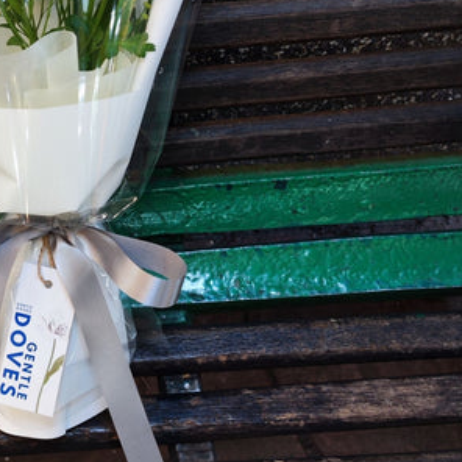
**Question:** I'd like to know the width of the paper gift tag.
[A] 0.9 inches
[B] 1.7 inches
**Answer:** B

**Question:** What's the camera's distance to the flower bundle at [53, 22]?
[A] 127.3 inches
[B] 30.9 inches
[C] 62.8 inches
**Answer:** B

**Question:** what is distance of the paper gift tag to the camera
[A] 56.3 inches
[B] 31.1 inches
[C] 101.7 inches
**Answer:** B

